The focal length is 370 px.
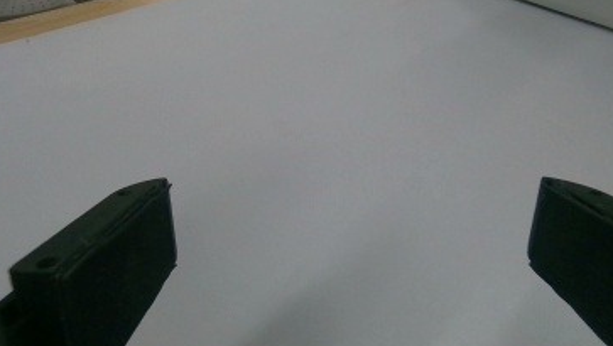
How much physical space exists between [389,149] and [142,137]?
5.72 inches

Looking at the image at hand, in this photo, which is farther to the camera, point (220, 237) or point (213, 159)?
point (213, 159)

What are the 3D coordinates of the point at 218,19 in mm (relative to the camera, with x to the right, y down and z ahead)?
(-77, -136, 323)

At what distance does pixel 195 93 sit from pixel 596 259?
23.2 centimetres

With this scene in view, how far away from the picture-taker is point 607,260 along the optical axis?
70mm

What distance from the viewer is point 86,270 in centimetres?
6.0

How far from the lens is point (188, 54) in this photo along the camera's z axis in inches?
11.12

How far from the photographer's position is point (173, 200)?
0.19m

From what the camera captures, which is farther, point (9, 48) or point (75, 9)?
point (75, 9)

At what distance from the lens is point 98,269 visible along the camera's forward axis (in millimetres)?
63

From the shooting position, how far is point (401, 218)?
0.18 meters

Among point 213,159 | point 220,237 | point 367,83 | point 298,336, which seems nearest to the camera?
point 298,336

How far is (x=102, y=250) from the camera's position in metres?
0.06

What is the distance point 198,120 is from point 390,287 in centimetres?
15.0

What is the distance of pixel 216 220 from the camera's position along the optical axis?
178 mm

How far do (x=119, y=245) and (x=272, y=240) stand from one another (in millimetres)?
106

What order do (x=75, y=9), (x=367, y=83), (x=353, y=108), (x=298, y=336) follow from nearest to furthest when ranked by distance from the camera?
(x=298, y=336) < (x=353, y=108) < (x=367, y=83) < (x=75, y=9)

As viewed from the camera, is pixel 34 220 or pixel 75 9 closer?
pixel 34 220

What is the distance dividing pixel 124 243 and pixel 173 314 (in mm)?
90

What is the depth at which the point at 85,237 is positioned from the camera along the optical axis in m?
0.06

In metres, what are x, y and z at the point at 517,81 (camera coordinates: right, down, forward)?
(0.156, -0.067, 0.265)

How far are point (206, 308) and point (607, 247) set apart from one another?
13.3cm

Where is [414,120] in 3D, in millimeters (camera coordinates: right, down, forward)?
(69, -33, 232)
